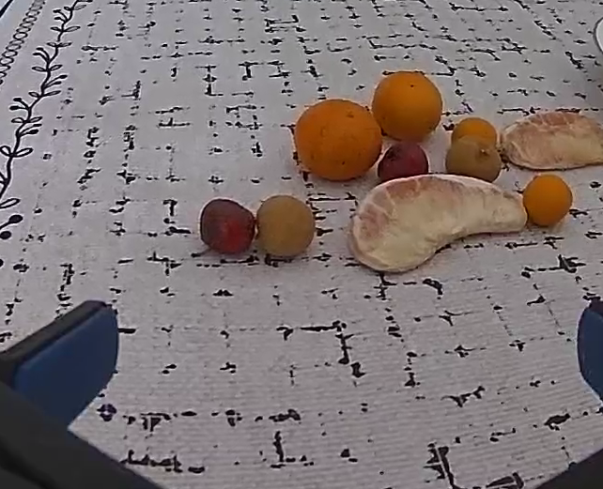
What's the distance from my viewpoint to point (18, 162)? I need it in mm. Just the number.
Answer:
340
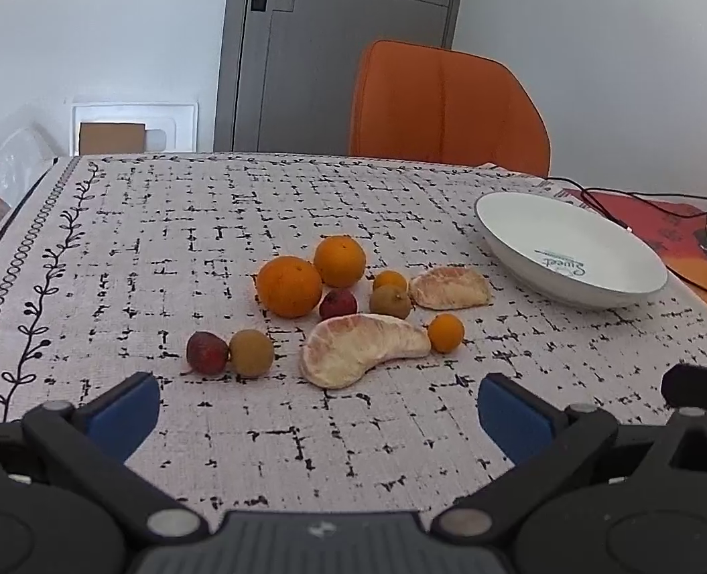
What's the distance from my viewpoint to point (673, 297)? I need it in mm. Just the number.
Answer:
455
